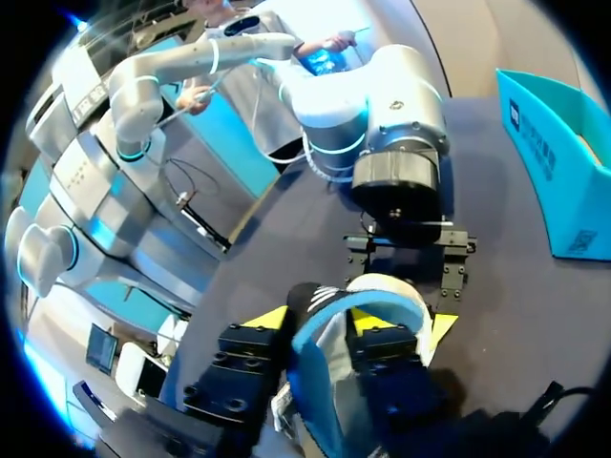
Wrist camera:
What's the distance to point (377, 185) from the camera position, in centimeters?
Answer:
approximately 12.0 centimeters
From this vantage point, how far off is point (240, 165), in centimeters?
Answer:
approximately 228.8 centimeters
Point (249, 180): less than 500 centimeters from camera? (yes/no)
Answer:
yes
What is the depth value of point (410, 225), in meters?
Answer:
approximately 0.156 meters
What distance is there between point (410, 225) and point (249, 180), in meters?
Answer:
approximately 2.564 meters
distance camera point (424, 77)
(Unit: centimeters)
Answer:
approximately 16.2 centimeters
